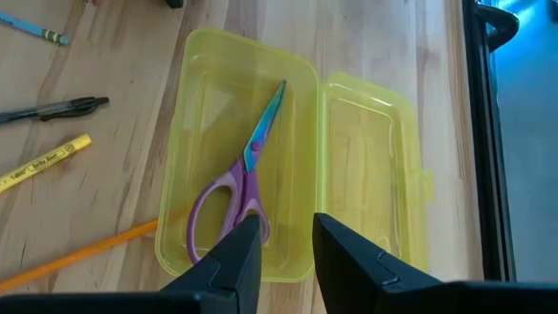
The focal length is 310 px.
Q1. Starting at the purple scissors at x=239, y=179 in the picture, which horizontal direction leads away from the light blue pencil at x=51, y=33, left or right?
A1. Right

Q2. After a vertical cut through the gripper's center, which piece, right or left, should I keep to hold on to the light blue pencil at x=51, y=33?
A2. Left

